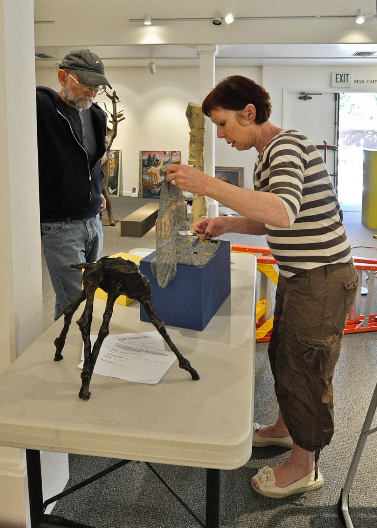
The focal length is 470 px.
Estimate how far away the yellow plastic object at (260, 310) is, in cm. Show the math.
Edges: (258, 301), (257, 321)
Actual span ~ 15.4 cm
Apparent span = sqrt((258 - 257)**2 + (321 - 301)**2) = 20 px
Distance from the camera = focal length * actual span / apparent span = 470 * 15.4 / 20 = 361.9 cm
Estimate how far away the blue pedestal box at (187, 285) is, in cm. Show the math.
Edges: (198, 239), (198, 331)
Actual span ~ 29.9 cm
Apparent span = 331 - 239 = 92 px
Distance from the camera = focal length * actual span / apparent span = 470 * 29.9 / 92 = 152.8 cm
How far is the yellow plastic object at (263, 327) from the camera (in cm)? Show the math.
Edges: (273, 315), (256, 339)
Actual span ~ 21.3 cm
Apparent span = sqrt((273 - 256)**2 + (339 - 315)**2) = 29 px
Distance from the camera = focal length * actual span / apparent span = 470 * 21.3 / 29 = 345.2 cm
